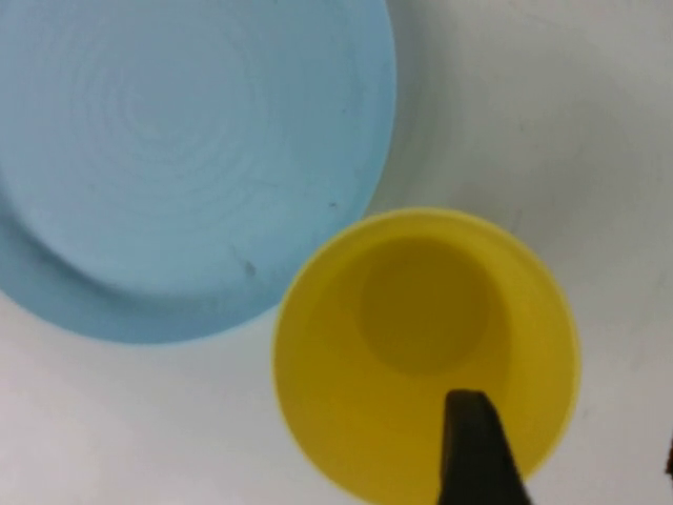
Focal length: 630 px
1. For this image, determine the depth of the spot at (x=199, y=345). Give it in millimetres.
Around 279 mm.
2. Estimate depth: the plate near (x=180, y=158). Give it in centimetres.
Around 27.3 cm.
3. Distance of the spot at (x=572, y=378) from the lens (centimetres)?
Around 17.1 cm.
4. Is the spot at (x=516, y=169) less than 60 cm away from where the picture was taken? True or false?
True.
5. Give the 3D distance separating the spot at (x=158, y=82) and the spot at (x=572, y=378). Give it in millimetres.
Around 202 mm.
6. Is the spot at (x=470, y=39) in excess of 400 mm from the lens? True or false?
False.
